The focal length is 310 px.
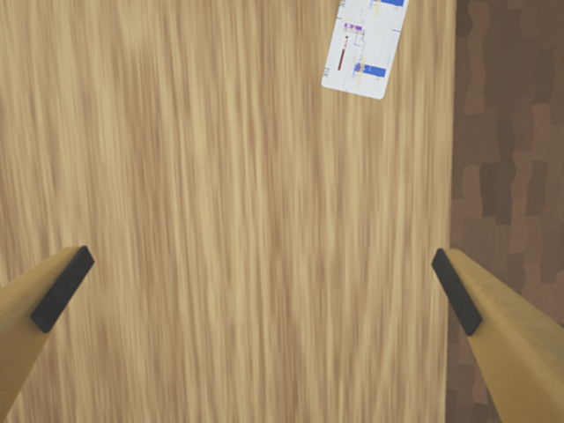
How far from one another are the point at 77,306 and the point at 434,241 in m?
0.342

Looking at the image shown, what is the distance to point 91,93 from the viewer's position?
28.1 centimetres

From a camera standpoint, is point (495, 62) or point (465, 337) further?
point (465, 337)

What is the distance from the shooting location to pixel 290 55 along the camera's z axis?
268 millimetres

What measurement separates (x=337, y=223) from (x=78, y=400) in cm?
31.4

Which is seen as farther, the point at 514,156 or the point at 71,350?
the point at 514,156

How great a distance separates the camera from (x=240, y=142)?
0.279 metres

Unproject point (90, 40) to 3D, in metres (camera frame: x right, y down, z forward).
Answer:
(-0.168, -0.150, 0.275)

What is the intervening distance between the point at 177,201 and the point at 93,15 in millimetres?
176

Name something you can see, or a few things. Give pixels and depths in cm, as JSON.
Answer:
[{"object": "card", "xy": [364, 46], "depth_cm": 26.4}]

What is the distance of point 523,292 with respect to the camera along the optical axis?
956 millimetres

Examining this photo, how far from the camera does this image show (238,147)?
0.279 metres

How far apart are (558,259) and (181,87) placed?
115.9cm

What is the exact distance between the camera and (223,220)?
0.288 metres

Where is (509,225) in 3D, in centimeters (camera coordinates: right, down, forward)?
(67.9, 4.1, 93.5)

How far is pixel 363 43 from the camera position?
0.864 ft

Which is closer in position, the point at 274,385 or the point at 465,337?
the point at 274,385

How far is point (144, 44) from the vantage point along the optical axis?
0.897ft
